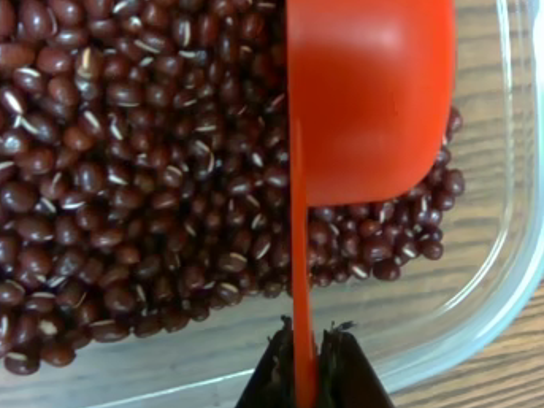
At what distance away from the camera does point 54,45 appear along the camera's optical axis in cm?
11.9

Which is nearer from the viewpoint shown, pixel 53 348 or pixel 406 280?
pixel 53 348

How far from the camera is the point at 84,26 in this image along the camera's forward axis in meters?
0.121

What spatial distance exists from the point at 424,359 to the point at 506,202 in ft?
0.229

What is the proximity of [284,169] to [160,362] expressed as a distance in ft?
0.299

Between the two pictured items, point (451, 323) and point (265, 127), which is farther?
point (451, 323)

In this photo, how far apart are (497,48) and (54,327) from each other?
16.4 cm

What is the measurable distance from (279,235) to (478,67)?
9.9 centimetres

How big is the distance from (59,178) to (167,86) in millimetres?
32

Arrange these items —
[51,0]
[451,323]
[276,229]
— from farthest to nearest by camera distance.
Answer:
[451,323]
[276,229]
[51,0]

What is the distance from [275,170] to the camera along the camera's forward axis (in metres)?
0.132

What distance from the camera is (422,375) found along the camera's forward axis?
0.204 meters

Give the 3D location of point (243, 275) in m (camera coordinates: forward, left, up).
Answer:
(0.139, 0.007, -0.019)

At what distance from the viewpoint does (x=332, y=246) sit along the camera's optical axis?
0.462ft

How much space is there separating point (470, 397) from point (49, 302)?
0.551ft

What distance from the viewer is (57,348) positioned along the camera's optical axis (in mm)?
127

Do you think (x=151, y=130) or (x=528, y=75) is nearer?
(x=151, y=130)

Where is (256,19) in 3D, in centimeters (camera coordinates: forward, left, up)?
(12.5, 0.4, 4.5)

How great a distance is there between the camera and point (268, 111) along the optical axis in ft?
0.430

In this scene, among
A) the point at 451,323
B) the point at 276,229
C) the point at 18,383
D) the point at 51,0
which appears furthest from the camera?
the point at 451,323

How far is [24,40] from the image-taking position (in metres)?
0.117

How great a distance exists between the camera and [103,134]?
0.124m

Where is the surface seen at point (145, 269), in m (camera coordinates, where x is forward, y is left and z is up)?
(0.132, 0.031, -0.016)
